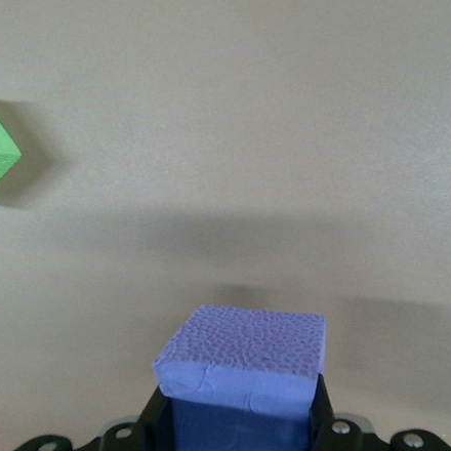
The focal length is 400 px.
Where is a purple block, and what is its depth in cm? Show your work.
Pixel: (242, 359)
Edge pixels: (161, 354), (322, 368)
Size in the image = √((322 - 161)² + (368 - 354)²) = 162 px
True size ≈ 5.5 cm
Distance from the camera = focal length · true size / size in the image = 400 · 5.5 / 162 = 13.6 cm
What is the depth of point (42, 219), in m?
0.322
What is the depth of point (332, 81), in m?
0.259
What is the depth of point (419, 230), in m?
0.259
